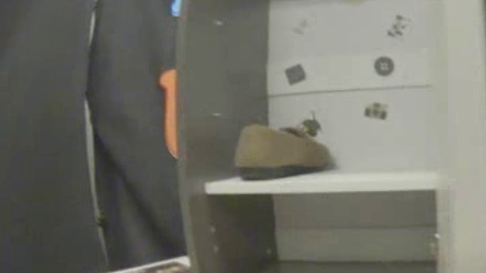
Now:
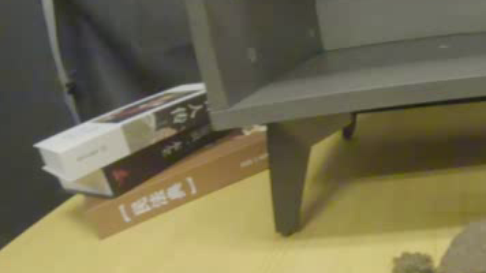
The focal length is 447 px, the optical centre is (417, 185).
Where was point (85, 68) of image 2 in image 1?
[114, 212]
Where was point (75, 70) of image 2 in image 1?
[107, 211]
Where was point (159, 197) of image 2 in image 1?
out of view
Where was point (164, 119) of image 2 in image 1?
out of view
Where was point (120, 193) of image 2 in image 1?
out of view
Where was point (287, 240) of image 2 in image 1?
out of view
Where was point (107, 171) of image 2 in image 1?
out of view
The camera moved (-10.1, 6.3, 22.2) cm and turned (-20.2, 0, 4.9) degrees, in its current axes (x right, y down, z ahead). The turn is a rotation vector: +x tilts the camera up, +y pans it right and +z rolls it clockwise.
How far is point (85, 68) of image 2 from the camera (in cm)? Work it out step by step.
In image 1: (114, 212)
Lens distortion: too large to triangulate
Depth ≈ 72.7 cm
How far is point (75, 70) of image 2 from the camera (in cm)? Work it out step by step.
In image 1: (107, 211)
Lens distortion: too large to triangulate
Depth ≈ 72.8 cm
